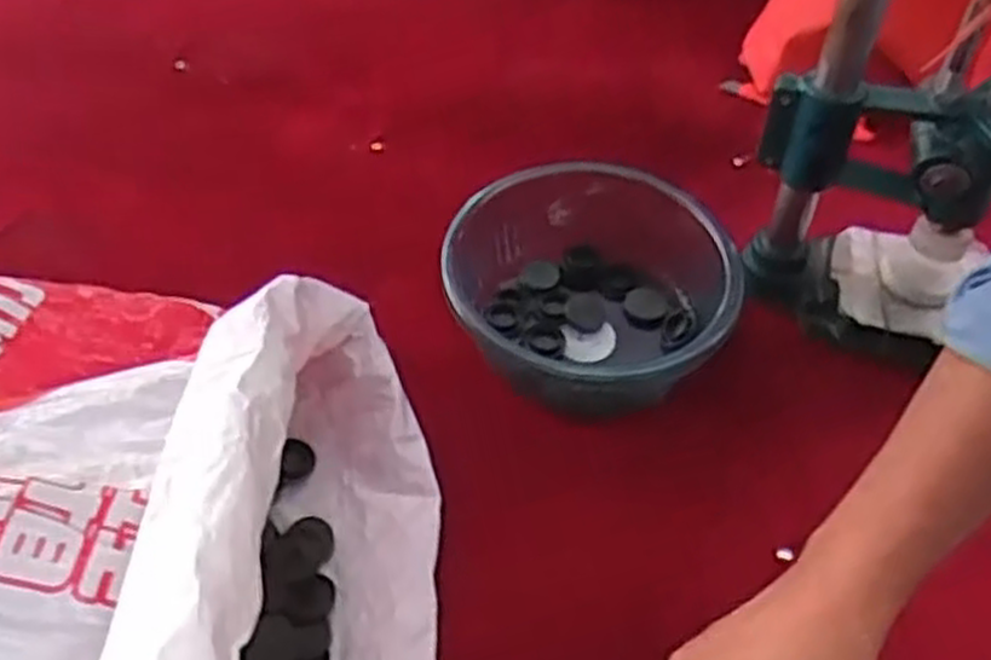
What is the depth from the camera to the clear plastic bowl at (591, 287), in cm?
70.0
